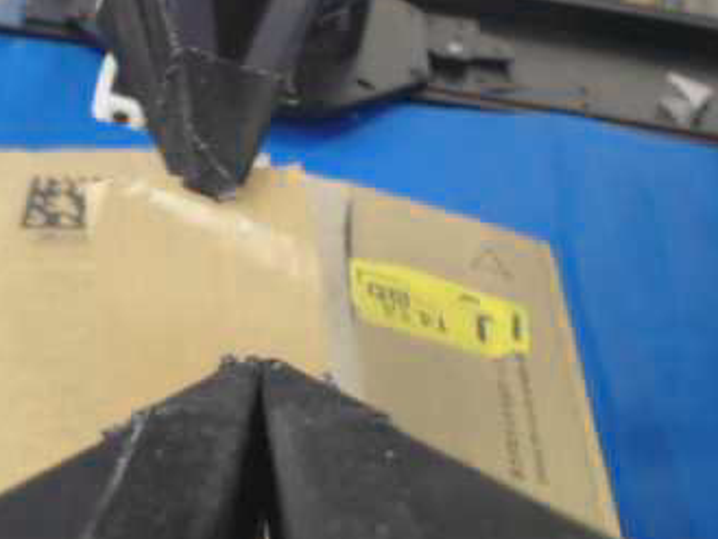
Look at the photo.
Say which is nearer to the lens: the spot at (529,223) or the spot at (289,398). the spot at (289,398)
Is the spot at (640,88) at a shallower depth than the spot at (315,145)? no
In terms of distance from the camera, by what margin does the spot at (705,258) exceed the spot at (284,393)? 23.0 in
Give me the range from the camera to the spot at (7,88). 29.1 in
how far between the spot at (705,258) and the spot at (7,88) 14.6 in
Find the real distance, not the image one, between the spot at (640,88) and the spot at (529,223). 8.2 in
